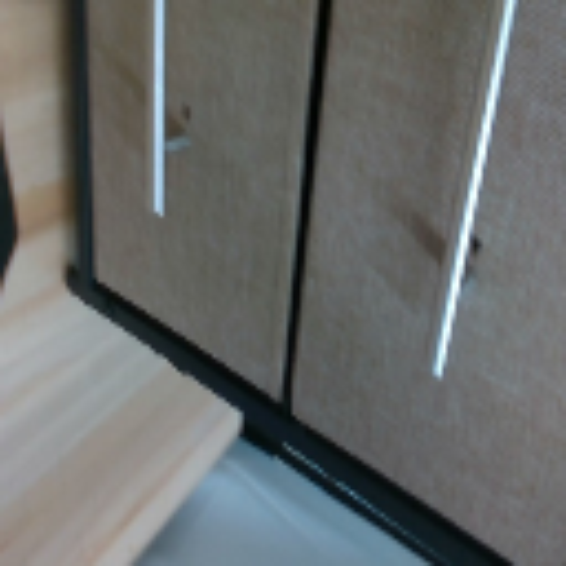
### Can you tell how far the surface at (112, 148) is from the camera? Roughly is fine.
Around 46cm

### So how far away from us is the surface at (139, 72) in this picture? Roughly is fine.
Around 43cm

### How far away from the viewer does the surface at (223, 117) sit? Roughly is fine.
Around 40cm

### Estimate how far from the lens the surface at (95, 99) is. Roughly is fine.
Around 46cm

### between the surface at (497, 99) and the surface at (81, 289) which is further from camera
The surface at (81, 289)

### For this image, determine the depth of the surface at (325, 311). Roughly is fine.
Around 39cm

